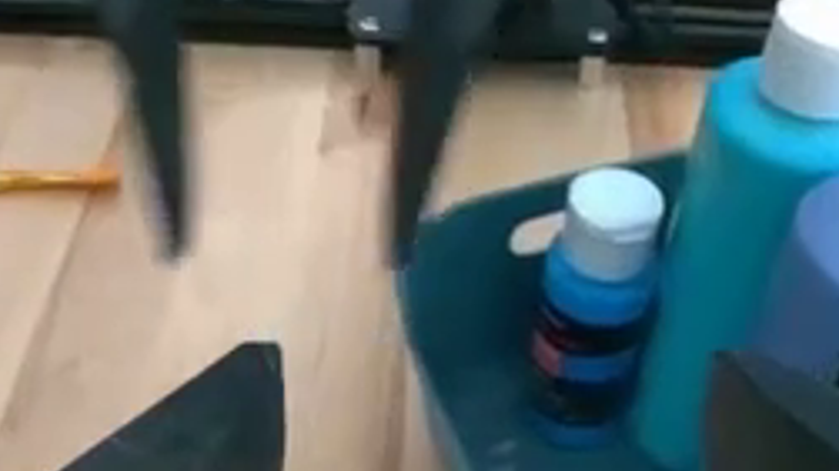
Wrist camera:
- If the teal bottle at column 793, row 111 were stacked directly on top of the small blue bottle at column 600, row 258, which way would the teal bottle at column 793, row 111 have to shift sideways in the image: left or right?
(1) right
(2) left
- 2
- If the picture were rotated 90 degrees to the right, would the small blue bottle at column 600, row 258 sit above or below the teal bottle at column 793, row 111?
(1) below
(2) above
- 2
- If a horizontal line swept up the image from its bottom edge, which would it touch first, the small blue bottle at column 600, row 258 or the teal bottle at column 793, row 111?
(1) the teal bottle
(2) the small blue bottle
- 2
